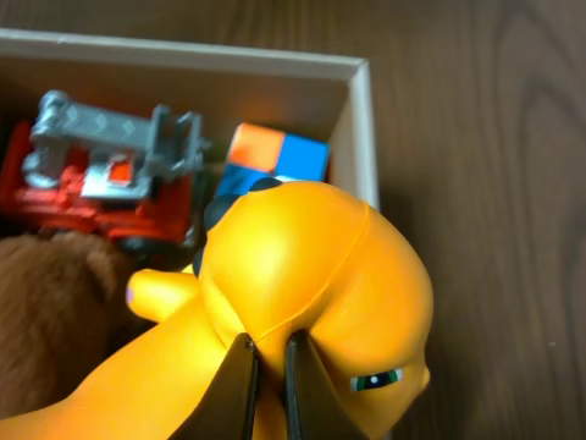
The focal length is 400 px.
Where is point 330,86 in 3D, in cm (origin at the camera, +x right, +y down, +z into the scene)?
(1.7, -6.1, 18.1)

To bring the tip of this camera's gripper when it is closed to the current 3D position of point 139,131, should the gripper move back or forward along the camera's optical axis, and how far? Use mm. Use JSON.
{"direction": "forward", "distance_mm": 69}

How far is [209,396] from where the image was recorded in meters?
0.066

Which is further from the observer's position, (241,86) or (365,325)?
(241,86)

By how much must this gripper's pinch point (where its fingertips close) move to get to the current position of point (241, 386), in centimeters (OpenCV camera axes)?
(-0.3, -0.5, -2.5)

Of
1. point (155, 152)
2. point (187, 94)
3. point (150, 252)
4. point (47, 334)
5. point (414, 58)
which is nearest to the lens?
point (47, 334)

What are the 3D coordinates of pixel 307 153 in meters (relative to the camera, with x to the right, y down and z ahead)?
(0.007, -0.035, 0.210)

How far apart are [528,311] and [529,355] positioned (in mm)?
27

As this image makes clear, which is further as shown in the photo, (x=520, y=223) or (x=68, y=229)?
(x=520, y=223)

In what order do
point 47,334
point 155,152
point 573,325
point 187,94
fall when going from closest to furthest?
point 47,334, point 155,152, point 187,94, point 573,325

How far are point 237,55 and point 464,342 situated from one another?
0.678 ft

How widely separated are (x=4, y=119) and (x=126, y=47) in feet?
0.306

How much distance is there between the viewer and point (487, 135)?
0.973ft

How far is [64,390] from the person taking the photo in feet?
0.461

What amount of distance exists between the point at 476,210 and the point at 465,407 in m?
0.124

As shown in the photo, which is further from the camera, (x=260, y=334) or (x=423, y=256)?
(x=423, y=256)

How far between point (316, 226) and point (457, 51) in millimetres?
291

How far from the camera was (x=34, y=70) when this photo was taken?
170 mm

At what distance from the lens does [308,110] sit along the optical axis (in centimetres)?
19.8

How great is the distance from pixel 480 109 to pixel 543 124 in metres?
0.049

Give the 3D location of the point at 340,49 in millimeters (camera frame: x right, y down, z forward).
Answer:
(36, -131, 305)

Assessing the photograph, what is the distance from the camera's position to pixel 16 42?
15.7 cm

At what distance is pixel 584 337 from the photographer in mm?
257

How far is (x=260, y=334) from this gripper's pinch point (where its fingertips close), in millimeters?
13

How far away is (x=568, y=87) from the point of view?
0.322m

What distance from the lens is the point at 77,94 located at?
184 millimetres

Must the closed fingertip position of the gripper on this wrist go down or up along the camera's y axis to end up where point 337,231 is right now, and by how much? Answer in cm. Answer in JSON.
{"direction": "up", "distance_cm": 3.2}
